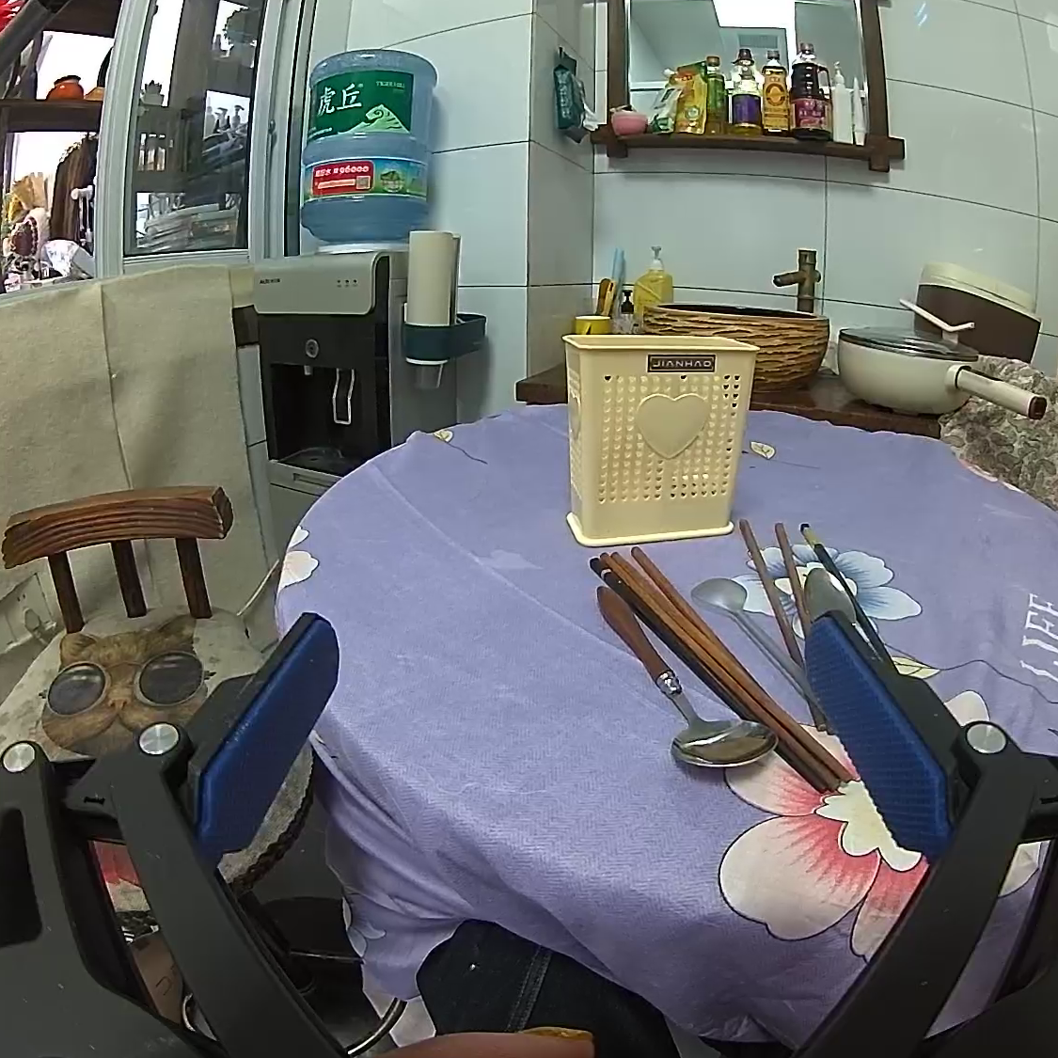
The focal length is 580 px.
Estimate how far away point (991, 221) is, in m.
1.071
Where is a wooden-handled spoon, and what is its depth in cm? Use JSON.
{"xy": [723, 743], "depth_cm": 22.3}
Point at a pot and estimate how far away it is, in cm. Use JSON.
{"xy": [907, 377], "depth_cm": 85.3}
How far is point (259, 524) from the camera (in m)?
1.105
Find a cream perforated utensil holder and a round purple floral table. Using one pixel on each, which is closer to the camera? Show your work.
Cream perforated utensil holder: pixel (658, 442), depth ~ 42.8 cm
Round purple floral table: pixel (495, 686), depth ~ 28.2 cm
Depths: 28.2 < 42.8
Closer: round purple floral table
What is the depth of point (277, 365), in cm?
103.0
